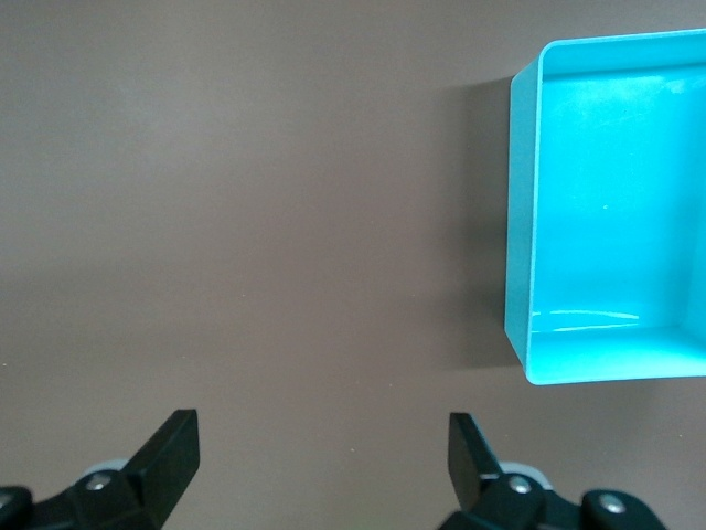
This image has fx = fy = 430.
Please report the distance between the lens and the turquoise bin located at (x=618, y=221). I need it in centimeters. About 48.7 centimeters.
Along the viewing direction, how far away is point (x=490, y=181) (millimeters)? About 481 millimeters.
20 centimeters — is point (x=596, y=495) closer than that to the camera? Yes.
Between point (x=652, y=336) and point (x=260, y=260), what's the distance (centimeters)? About 47.4 centimeters.
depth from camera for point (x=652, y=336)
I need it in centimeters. About 50.2 centimeters.
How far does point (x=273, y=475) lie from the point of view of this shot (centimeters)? About 59.0 centimeters.
